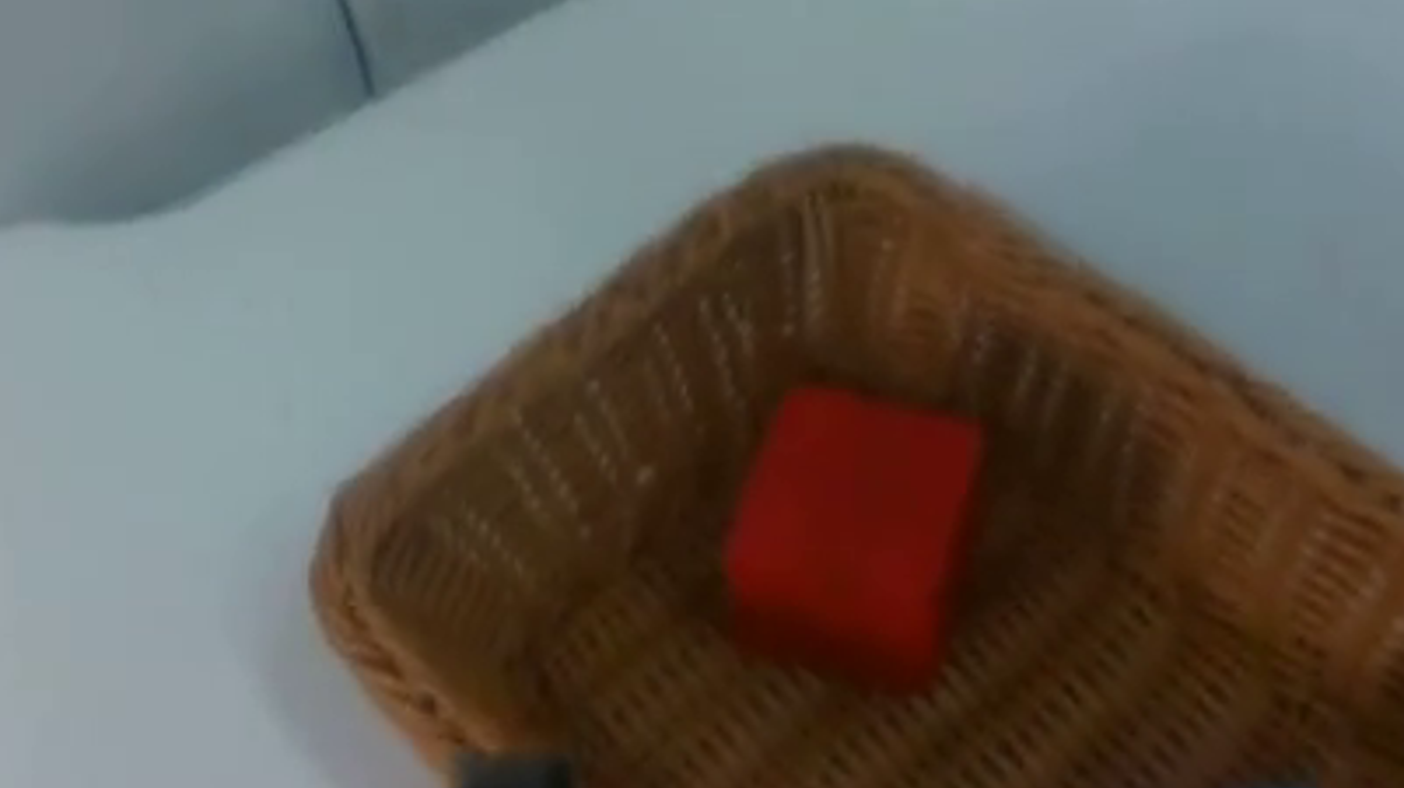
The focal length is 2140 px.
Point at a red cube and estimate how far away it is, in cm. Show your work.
Position in the image: (852, 534)
Endpoints: (816, 666), (883, 398)
Apparent span = sqrt((883 - 816)^2 + (666 - 398)^2) = 276 px
Physical span: about 6.6 cm
Distance from the camera = focal length * physical span / apparent span = 2140 * 6.6 / 276 = 51.2 cm
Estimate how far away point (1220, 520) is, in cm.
50.2
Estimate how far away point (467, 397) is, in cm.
51.6
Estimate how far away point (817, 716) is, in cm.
51.4
